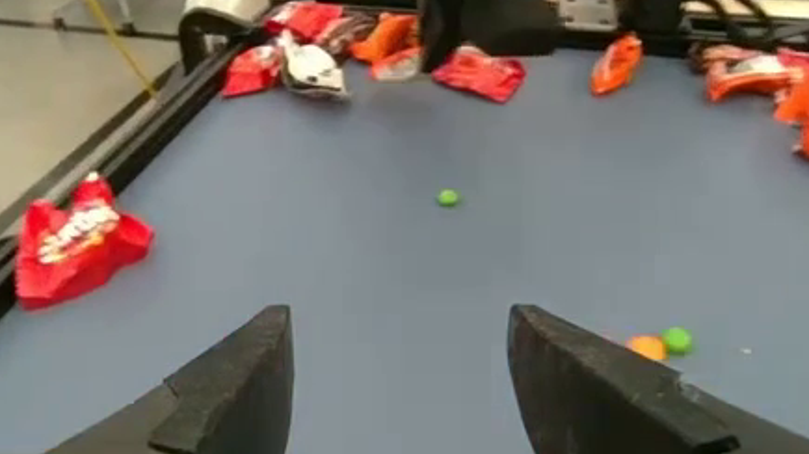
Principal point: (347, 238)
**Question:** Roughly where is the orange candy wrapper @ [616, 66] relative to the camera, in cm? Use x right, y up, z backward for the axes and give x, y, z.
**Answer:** 22.5, 14.4, -50.1

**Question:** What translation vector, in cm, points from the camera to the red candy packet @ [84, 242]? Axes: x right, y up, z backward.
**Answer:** -14.9, -0.3, -34.2

